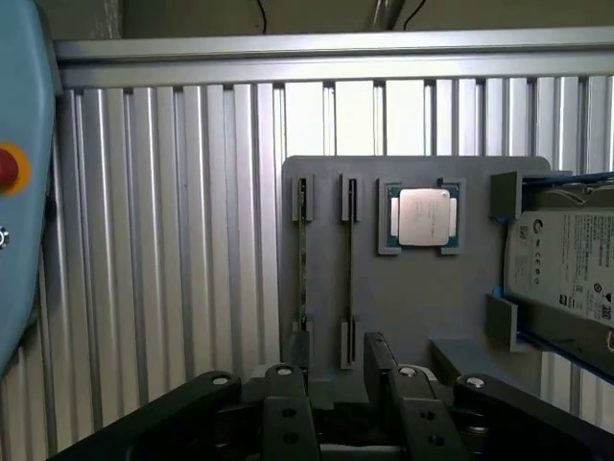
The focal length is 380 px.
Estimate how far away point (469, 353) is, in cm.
26.7
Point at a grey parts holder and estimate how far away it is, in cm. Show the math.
Position in the image: (420, 295)
Edges: (280, 279), (501, 279)
Size in the image = 501 - 280 = 221 px
True size ≈ 17.3 cm
Depth = focal length × true size / size in the image = 380 × 17.3 / 221 = 29.7 cm
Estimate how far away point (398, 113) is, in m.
0.30
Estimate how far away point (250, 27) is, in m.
1.10
